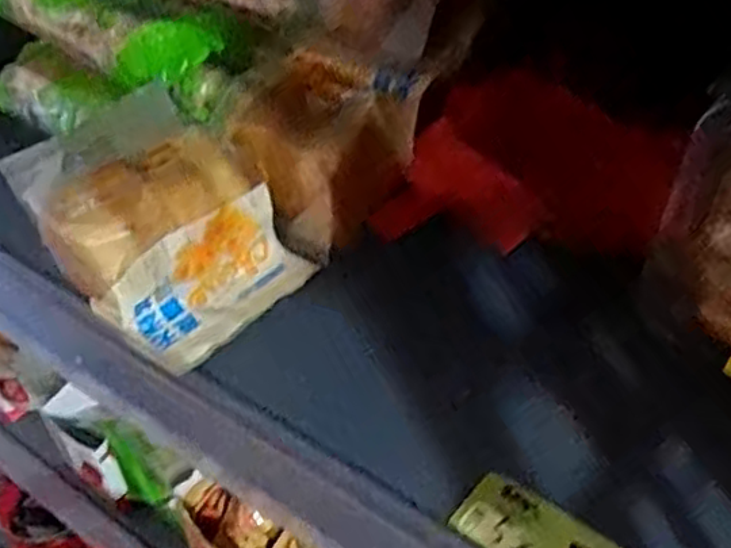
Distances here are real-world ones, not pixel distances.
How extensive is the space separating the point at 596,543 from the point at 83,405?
510mm

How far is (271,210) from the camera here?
46.6 centimetres

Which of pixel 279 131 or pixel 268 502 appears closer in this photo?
pixel 268 502

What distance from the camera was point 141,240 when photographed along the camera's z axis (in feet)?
1.354

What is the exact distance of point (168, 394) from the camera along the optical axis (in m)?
0.413

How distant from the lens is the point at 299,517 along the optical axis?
38.4cm

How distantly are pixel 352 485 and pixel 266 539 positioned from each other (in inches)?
10.76

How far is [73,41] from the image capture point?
0.559 m

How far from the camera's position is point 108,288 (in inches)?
15.87

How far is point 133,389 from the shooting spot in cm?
42.6

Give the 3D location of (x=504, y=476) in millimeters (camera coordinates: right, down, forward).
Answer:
(63, 92, 365)

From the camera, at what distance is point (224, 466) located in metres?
0.396

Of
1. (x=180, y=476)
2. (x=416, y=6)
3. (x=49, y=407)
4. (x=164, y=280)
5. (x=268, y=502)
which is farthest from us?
(x=49, y=407)

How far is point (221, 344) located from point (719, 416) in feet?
0.842

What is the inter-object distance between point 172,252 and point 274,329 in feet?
0.224

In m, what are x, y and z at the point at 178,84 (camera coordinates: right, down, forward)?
(-0.128, -0.130, 0.548)

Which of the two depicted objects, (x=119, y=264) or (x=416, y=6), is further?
(x=416, y=6)

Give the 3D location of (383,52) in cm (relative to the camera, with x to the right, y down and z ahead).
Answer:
(1.1, -13.5, 48.8)

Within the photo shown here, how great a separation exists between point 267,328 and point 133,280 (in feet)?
0.245

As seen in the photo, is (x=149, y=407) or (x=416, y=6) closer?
(x=149, y=407)

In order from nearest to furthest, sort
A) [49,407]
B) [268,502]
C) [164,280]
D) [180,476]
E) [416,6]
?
[268,502] < [164,280] < [416,6] < [180,476] < [49,407]

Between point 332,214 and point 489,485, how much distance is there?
0.563 ft

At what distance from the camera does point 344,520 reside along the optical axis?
14.73 inches
